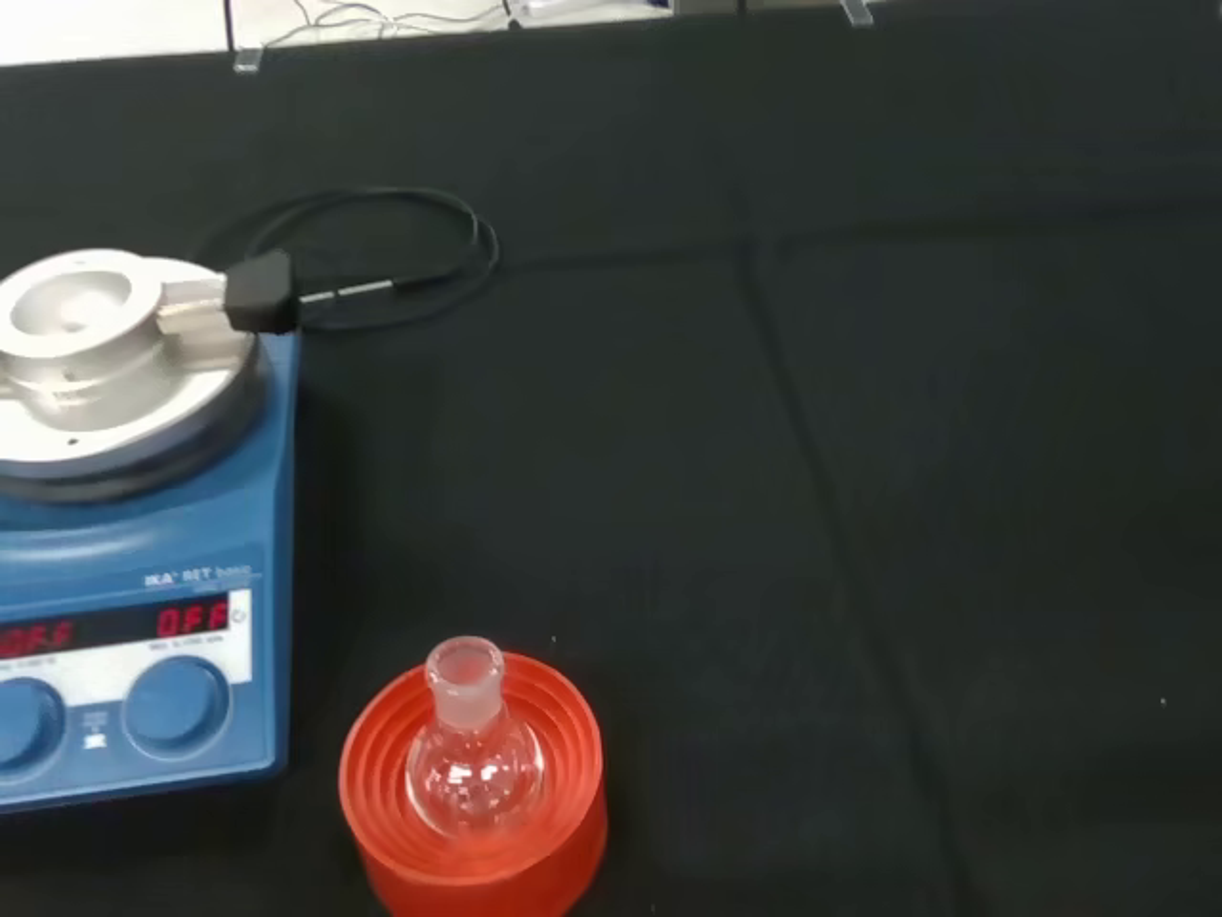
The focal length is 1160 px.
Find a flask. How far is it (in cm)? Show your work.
Pixel: (470, 757)
Opposite edges: (422, 729), (540, 753)
Size in pixels = sqrt((540 - 422)**2 + (753 - 729)**2) = 120 px
True size ~ 4.4 cm
Depth = focal length * true size / size in pixels = 1160 * 4.4 / 120 = 42.5 cm
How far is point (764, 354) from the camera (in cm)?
65.2
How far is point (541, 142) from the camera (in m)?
0.82
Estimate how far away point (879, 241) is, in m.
0.73
